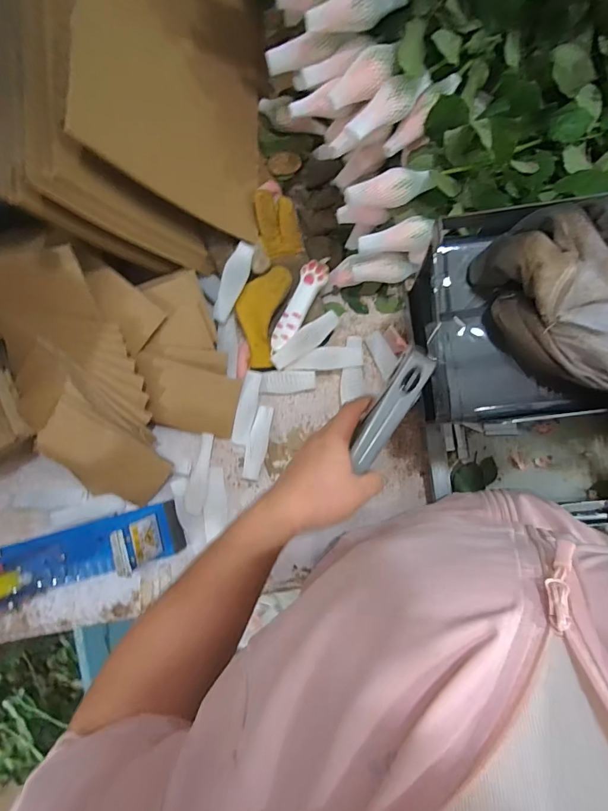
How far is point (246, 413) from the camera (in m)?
0.482
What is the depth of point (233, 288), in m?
0.461
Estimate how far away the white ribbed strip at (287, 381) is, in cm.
48.3
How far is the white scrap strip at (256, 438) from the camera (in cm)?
49.0
